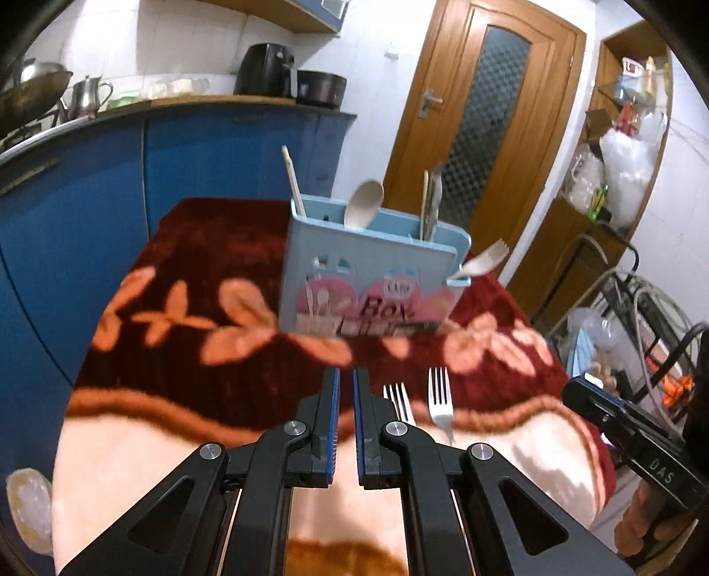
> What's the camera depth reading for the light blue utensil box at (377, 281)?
Approx. 0.232m.
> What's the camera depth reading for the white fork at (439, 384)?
Approx. 0.241m.
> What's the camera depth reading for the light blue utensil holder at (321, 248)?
Approx. 0.206m.
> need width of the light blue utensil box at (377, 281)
Approx. 0.127m.
